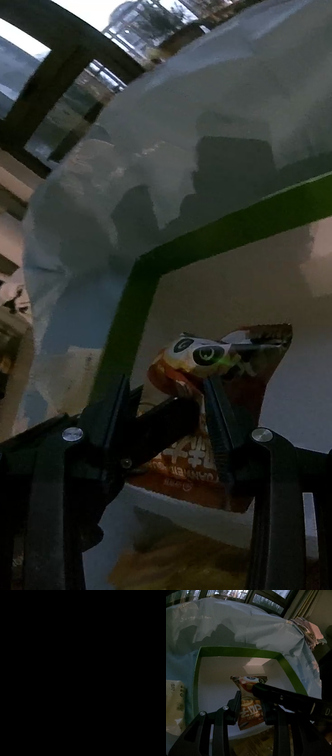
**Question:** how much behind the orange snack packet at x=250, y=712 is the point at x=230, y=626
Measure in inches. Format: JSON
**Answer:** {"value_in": 7.7}

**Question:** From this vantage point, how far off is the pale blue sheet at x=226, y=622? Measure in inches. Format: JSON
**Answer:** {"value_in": 10.8}

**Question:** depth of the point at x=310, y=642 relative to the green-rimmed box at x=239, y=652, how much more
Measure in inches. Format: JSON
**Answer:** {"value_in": 10.6}

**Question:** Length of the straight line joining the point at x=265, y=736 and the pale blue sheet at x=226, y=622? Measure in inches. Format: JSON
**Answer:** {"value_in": 16.2}

